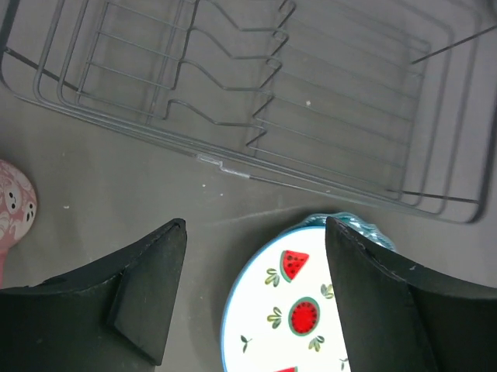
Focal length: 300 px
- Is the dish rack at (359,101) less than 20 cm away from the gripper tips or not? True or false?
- false
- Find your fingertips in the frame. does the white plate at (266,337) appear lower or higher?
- lower
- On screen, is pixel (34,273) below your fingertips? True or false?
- true
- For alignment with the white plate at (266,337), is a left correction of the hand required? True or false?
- false
